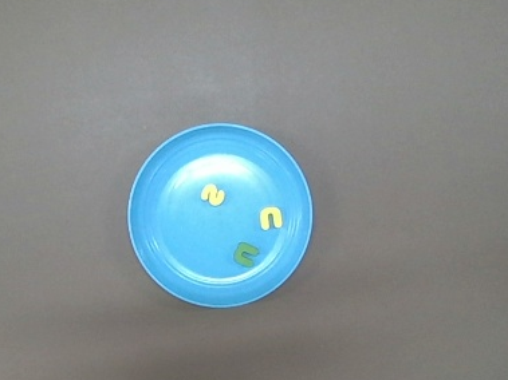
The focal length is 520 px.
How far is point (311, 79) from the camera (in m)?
0.556
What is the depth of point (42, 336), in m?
0.601
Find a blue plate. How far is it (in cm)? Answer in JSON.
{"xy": [174, 245], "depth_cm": 57.7}
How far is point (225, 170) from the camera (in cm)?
56.5
